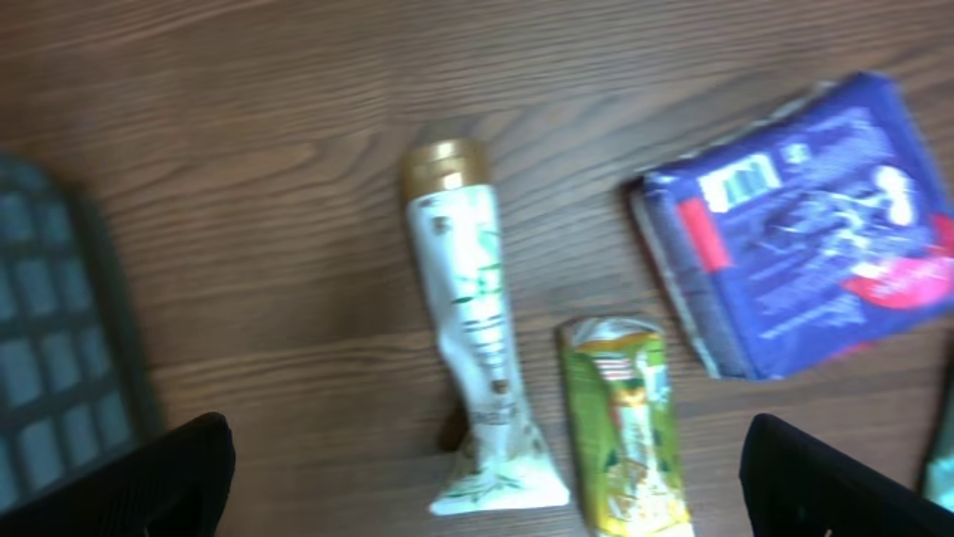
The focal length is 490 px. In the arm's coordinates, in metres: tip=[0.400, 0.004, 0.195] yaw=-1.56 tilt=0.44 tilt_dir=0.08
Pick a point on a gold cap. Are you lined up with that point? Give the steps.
Gold cap: pixel (444, 164)
Where the gripper would land: (485, 332)
Error right in the picture ≈ -0.021 m
Error up in the picture ≈ 0.084 m
Picture right, in the arm's axes = (cos(yaw), sin(yaw)) = (cos(-1.56), sin(-1.56)) = (0.011, -1.000)
Picture up, in the arm's axes = (-sin(yaw), cos(yaw)) = (1.000, 0.011)
Move = error right × picture right + error up × picture up = -0.021 × (0.011, -1.000) + 0.084 × (1.000, 0.011) = (0.084, 0.022) m
Goal = tip + move = (0.400, 0.004) + (0.084, 0.022) = (0.484, 0.026) m
Distance to move = √(0.084² + 0.022²) = 0.087 m
Lined up (within 0.02 m)? 0.087 ≥ 0.02, so no
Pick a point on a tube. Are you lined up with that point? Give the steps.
Tube: pixel (504, 478)
Where the gripper would land: (485, 332)
Error right in the picture ≈ 0.011 m
Error up in the picture ≈ -0.076 m
Picture right, in the arm's axes = (cos(yaw), sin(yaw)) = (cos(-1.56), sin(-1.56)) = (0.011, -1.000)
Picture up, in the arm's axes = (-sin(yaw), cos(yaw)) = (1.000, 0.011)
Move = error right × picture right + error up × picture up = 0.011 × (0.011, -1.000) + (-0.076) × (1.000, 0.011) = (-0.076, -0.012) m
Goal = tip + move = (0.400, 0.004) + (-0.076, -0.012) = (0.324, -0.008) m
Distance to move = √((-0.076)² + (-0.012)²) = 0.077 m
Lined up (within 0.02 m)? 0.077 ≥ 0.02, so no
